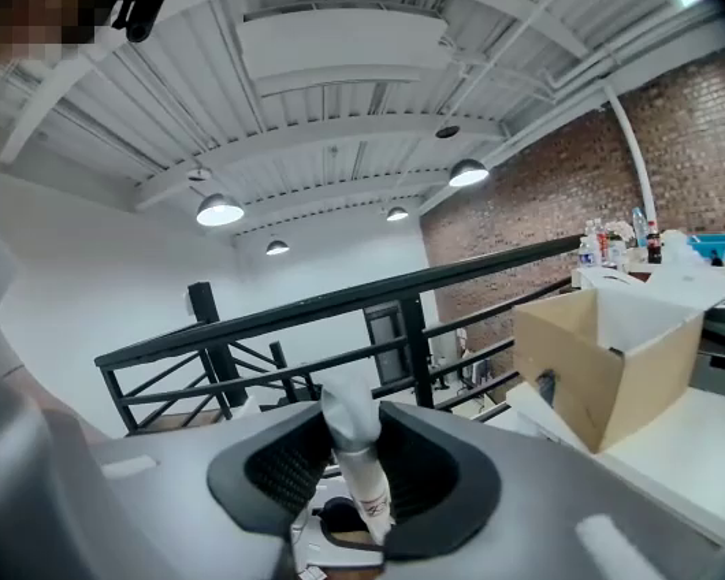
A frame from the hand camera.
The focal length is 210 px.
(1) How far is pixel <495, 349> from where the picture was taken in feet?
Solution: Somewhere near 2.6 feet.
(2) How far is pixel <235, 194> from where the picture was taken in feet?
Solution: Somewhere near 10.6 feet.
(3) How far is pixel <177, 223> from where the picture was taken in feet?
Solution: Somewhere near 9.0 feet.
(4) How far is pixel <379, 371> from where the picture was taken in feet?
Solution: Somewhere near 20.2 feet.
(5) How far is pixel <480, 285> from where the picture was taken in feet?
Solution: Somewhere near 14.1 feet.
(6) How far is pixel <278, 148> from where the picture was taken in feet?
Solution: Somewhere near 6.7 feet.
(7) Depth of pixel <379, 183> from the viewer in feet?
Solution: Depth: 13.6 feet.
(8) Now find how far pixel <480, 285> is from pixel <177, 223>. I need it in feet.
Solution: That's roughly 20.1 feet.
